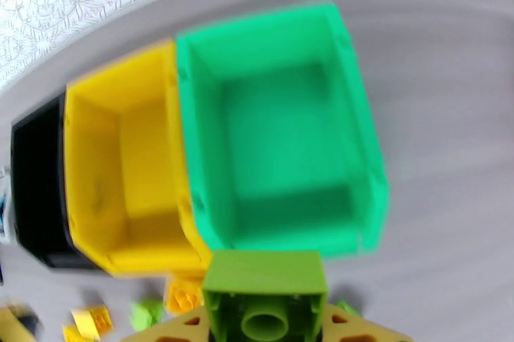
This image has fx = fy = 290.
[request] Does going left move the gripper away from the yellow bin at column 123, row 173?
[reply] no
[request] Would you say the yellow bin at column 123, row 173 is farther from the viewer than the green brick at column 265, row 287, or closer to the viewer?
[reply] farther
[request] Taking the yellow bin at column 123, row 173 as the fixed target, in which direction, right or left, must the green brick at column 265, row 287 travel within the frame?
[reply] left
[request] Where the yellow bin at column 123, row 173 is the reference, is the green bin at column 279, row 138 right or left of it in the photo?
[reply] right
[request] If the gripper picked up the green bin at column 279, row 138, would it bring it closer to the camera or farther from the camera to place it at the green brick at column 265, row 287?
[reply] closer
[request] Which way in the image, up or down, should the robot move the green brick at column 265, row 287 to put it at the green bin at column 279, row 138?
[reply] up
